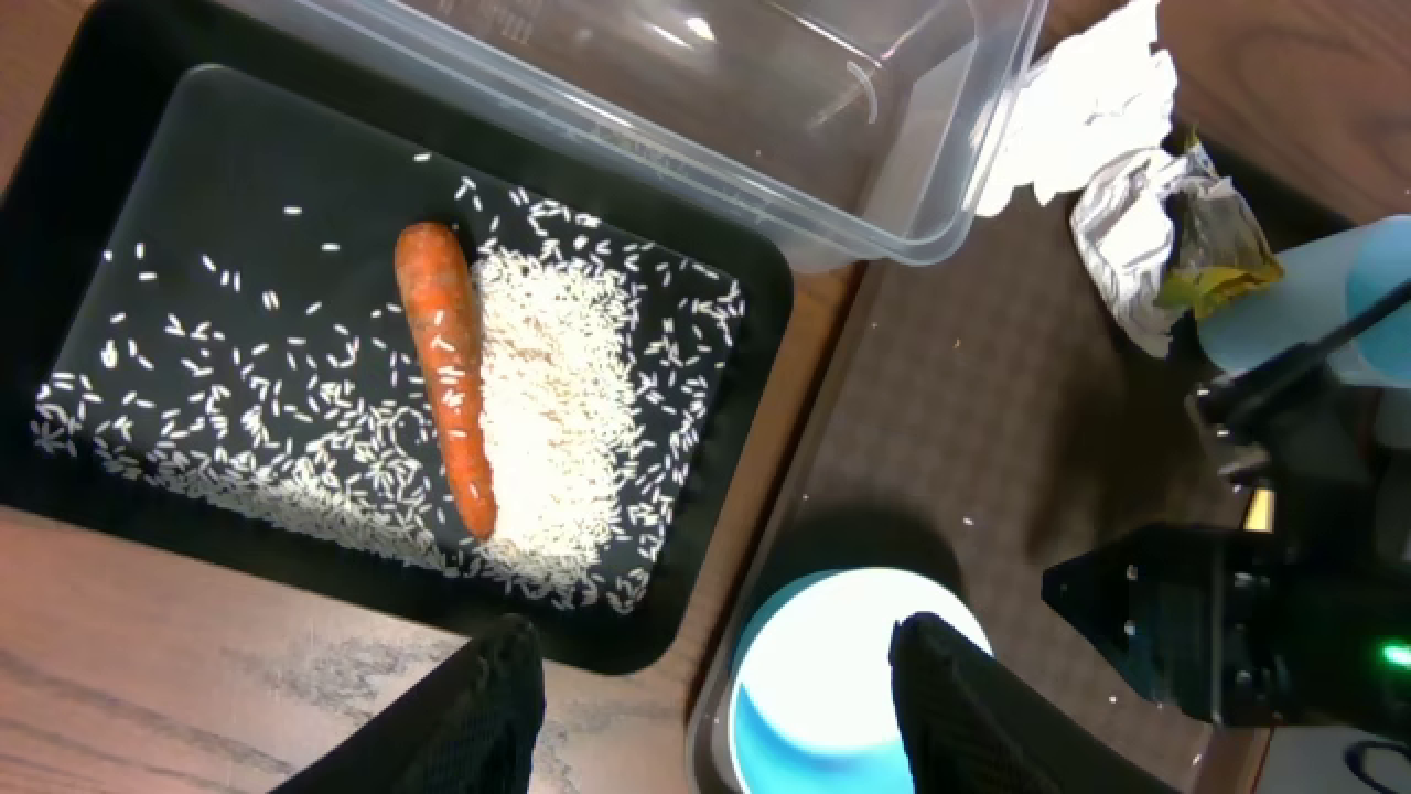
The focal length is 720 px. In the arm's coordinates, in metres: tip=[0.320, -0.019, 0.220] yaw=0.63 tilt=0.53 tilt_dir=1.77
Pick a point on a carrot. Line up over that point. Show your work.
Carrot: pixel (433, 274)
Going straight down, the gripper lands at: (585, 487)
Offset right in the image ≈ -0.061 m
Offset up in the image ≈ 0.086 m
Image right, in the arm's axes = (cos(yaw), sin(yaw)) = (cos(0.63), sin(0.63)) = (0.808, 0.589)
Image up, in the arm's axes = (-sin(yaw), cos(yaw)) = (-0.589, 0.808)
Move = offset right * image right + offset up * image up = -0.061 * (0.808, 0.589) + 0.086 * (-0.589, 0.808) = (-0.100, 0.034) m
Goal = tip + move = (0.320, -0.019) + (-0.100, 0.034) = (0.220, 0.015) m
Distance to move = sqrt((-0.100)^2 + 0.034^2) = 0.106 m
Lined up before the move (within 0.02 m)? 0.106 >= 0.02, so no
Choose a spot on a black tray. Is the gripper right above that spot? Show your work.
Black tray: pixel (144, 43)
Going straight down, the gripper lands at: (585, 487)
Offset right in the image ≈ -0.163 m
Offset up in the image ≈ 0.166 m
Image right, in the arm's axes = (cos(yaw), sin(yaw)) = (cos(0.63), sin(0.63)) = (0.808, 0.589)
Image up, in the arm's axes = (-sin(yaw), cos(yaw)) = (-0.589, 0.808)
Move = offset right * image right + offset up * image up = -0.163 * (0.808, 0.589) + 0.166 * (-0.589, 0.808) = (-0.229, 0.038) m
Goal = tip + move = (0.320, -0.019) + (-0.229, 0.038) = (0.091, 0.019) m
Distance to move = sqrt((-0.229)^2 + 0.038^2) = 0.232 m
Lined up (within 0.02 m)? 0.232 >= 0.02, so no
